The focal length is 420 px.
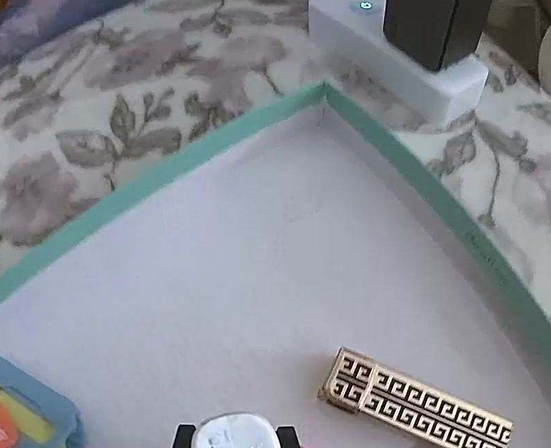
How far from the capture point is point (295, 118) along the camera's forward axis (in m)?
0.215

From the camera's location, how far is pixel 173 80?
0.263 metres

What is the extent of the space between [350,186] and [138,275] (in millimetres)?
112

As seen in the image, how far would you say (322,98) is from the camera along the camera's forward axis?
21.4 cm

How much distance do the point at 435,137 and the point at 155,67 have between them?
0.185m

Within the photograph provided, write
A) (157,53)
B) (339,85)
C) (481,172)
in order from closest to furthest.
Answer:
1. (481,172)
2. (339,85)
3. (157,53)

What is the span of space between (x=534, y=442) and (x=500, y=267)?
0.079 meters

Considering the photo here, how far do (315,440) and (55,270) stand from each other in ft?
0.477

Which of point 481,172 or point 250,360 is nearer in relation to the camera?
point 250,360

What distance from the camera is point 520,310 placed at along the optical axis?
158 mm

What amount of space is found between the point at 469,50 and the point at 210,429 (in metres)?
0.231

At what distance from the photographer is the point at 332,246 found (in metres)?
0.194

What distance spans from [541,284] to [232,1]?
0.293 m

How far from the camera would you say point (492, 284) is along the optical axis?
169mm

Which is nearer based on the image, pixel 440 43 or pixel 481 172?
pixel 440 43

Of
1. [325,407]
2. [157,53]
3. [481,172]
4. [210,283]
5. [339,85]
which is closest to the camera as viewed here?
[325,407]

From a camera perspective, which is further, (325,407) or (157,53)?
(157,53)

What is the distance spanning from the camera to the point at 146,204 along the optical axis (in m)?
0.197

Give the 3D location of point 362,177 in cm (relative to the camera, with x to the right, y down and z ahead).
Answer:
(4.4, -2.5, 21.1)

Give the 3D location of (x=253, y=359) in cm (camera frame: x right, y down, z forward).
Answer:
(-0.9, 5.7, 17.1)

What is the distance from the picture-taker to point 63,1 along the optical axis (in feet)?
0.983

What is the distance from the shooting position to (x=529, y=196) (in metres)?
0.209

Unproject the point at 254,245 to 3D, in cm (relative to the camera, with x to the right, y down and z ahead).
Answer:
(-1.0, 1.0, 19.6)
